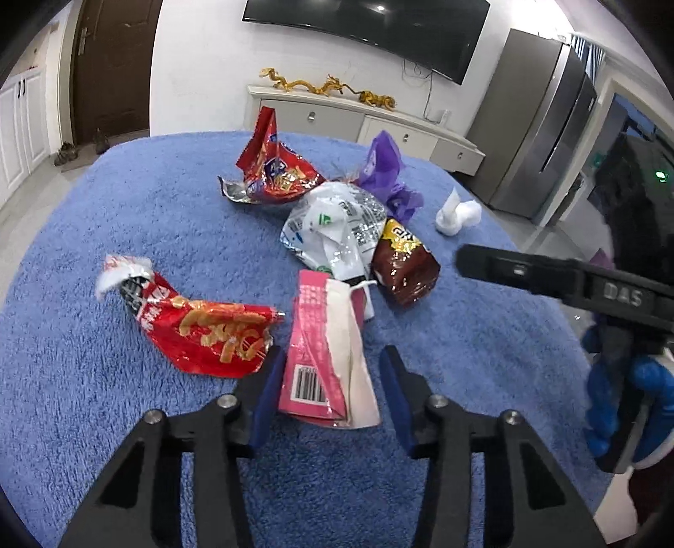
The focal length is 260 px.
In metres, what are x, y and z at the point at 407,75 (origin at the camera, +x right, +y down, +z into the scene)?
(0.510, -1.435, 1.294)

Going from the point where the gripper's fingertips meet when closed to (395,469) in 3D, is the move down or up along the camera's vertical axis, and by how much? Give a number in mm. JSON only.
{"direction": "down", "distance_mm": 57}

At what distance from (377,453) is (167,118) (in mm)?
1727

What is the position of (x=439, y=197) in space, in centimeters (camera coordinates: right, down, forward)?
(15.0, -12.2, 32.8)

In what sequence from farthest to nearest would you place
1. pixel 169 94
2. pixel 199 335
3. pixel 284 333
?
pixel 169 94 > pixel 284 333 > pixel 199 335

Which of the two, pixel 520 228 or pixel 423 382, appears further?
pixel 520 228

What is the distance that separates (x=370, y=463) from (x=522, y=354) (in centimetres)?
16.3

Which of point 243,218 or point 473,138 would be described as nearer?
point 243,218

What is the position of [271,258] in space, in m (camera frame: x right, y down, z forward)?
(-0.043, -0.017, 0.174)

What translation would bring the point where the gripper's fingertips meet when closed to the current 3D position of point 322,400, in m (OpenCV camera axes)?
(-0.004, 0.011, -0.036)

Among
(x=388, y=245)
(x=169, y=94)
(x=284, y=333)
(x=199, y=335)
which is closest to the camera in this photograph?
(x=199, y=335)

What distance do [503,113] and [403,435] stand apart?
7.885ft

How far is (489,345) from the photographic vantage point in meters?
0.172

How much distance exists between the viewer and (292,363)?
10.3cm

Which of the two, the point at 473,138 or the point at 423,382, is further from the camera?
the point at 473,138

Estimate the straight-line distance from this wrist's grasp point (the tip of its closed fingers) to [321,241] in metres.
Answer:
0.067

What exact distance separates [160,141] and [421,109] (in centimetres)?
191.7

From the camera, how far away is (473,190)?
192.2cm

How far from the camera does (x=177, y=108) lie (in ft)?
3.378

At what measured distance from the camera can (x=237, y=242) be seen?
0.176 metres

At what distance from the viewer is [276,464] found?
0.306ft

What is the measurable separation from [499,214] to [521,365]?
7.282 feet

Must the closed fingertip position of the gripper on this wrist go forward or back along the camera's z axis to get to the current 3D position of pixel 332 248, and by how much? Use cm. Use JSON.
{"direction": "forward", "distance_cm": 2.6}

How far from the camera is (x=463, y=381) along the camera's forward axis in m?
0.146

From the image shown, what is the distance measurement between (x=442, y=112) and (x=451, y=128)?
215 mm

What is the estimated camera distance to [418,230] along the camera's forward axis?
0.816 feet

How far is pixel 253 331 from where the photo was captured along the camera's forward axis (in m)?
0.124
